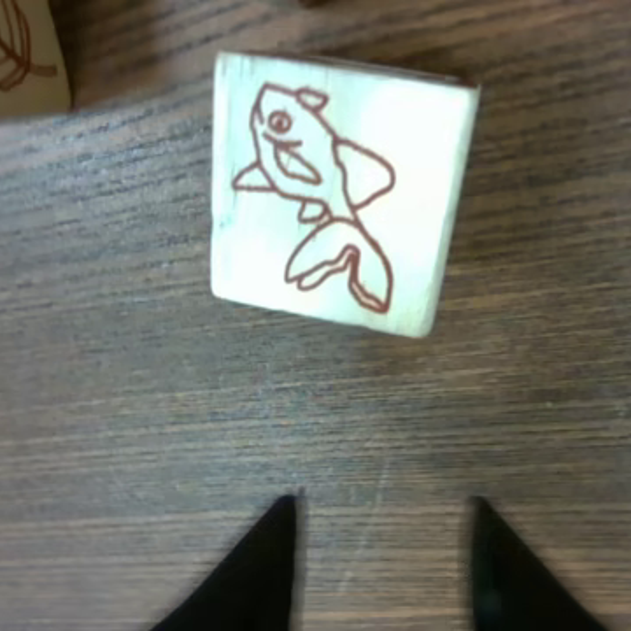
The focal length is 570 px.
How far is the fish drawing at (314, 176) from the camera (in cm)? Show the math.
Actual size ≈ 2.4 cm
Opposite edges: (312, 290), (316, 90)
Size in pixels = sqrt((316 - 312)^2 + (290 - 90)^2) = 200 px
Distance from the camera = focal length * actual size / size in pixels = 570 * 2.4 / 200 = 6.8 cm
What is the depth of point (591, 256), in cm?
9.5
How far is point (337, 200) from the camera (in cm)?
6.7
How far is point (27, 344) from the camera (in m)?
0.122
